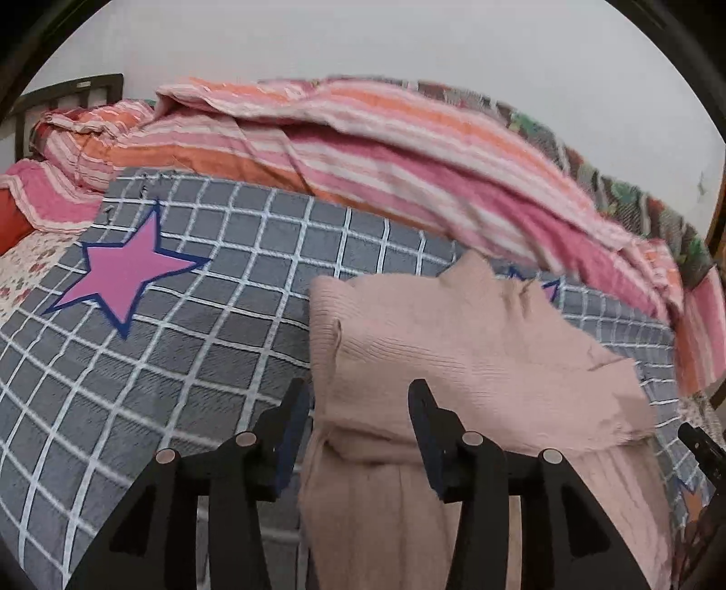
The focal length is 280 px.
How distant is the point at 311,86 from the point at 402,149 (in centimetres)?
19.4

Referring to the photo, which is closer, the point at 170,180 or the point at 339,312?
the point at 339,312

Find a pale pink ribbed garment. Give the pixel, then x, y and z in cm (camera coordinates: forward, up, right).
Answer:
(477, 363), at (19.1, -3.6, 8.7)

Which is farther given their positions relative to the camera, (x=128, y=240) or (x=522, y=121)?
(x=522, y=121)

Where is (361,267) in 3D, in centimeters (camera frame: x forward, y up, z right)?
(27.0, 4.6, 0.2)

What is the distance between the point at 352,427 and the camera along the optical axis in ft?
0.451

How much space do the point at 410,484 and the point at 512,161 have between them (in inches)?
13.95

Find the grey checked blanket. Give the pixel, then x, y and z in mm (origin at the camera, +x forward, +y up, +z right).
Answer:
(204, 327), at (185, -9, -115)

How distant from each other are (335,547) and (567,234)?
0.408m

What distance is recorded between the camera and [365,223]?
0.278 metres

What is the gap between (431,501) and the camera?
0.119 metres

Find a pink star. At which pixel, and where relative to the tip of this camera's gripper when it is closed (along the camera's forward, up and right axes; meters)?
(123,272), offset (0.066, 0.076, -0.229)

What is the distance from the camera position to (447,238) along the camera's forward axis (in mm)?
307

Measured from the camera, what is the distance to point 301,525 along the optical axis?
101 millimetres

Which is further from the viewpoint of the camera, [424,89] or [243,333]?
[424,89]

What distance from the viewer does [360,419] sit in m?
0.140

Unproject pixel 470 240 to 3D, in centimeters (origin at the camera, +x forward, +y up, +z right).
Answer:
(30.7, 8.9, 13.2)

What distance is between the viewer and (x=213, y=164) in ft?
0.896

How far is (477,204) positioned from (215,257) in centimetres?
29.1

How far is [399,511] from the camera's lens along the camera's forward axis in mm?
113
